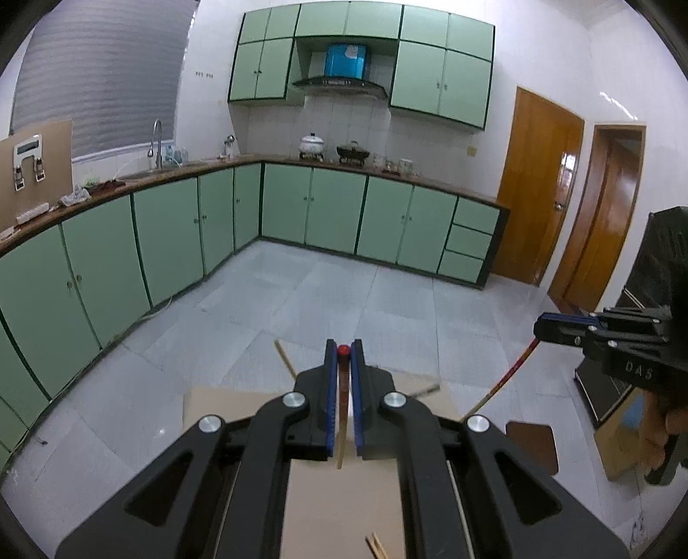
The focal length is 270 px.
| the spot at (366,116) depth (from camera) | 2.3 meters. |
| the spot at (131,294) depth (from camera) | 1.1 meters. |
| the spot at (378,337) depth (from camera) | 1.5 meters. |
| the spot at (551,228) depth (from camera) | 2.3 meters. |
| the spot at (436,132) depth (from camera) | 2.2 meters. |
| the spot at (553,376) depth (from camera) | 1.3 meters. |
| distance from camera to the spot at (161,434) | 0.8 meters. |
| direct distance the spot at (131,294)–the spot at (551,228) | 3.7 meters. |
